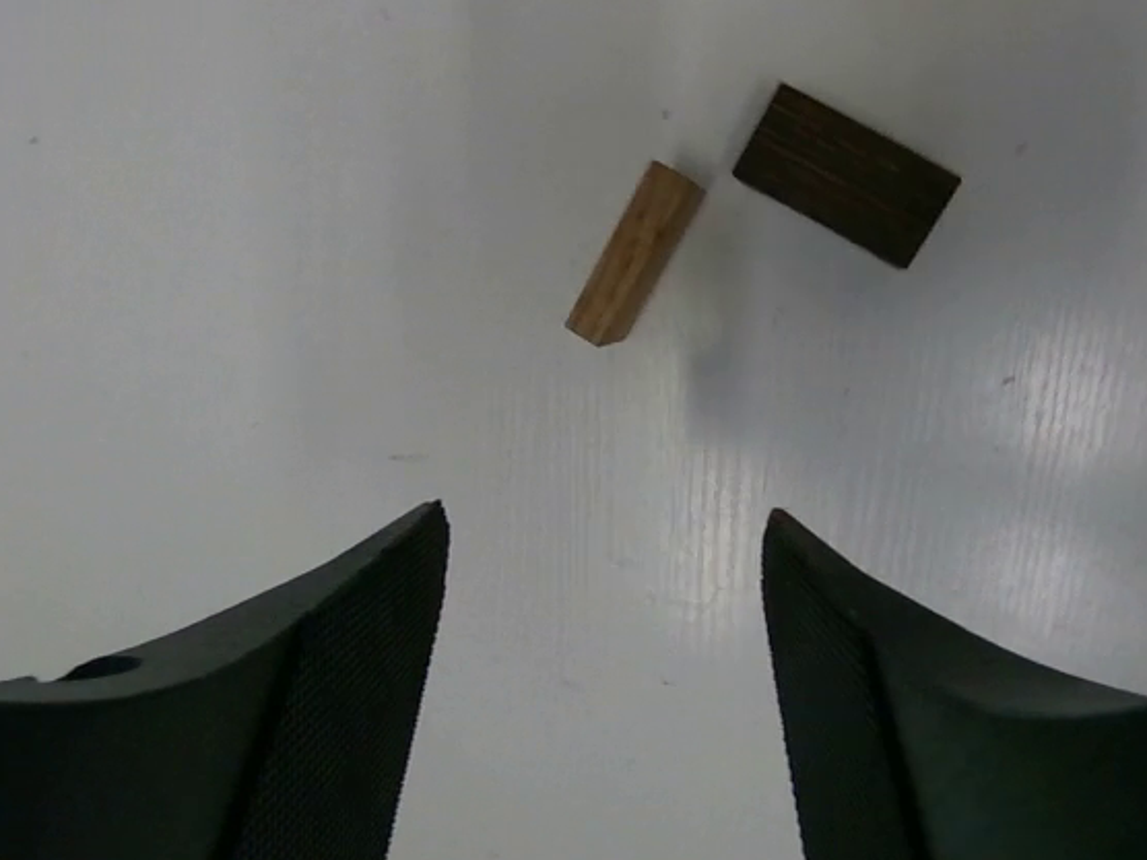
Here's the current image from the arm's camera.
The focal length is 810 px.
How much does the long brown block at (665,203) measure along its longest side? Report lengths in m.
0.060 m
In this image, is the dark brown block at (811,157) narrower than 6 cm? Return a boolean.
true
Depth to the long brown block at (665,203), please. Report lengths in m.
0.249 m
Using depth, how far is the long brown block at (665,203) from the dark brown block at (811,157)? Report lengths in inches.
1.8 in
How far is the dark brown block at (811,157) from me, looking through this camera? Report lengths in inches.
9.3 in
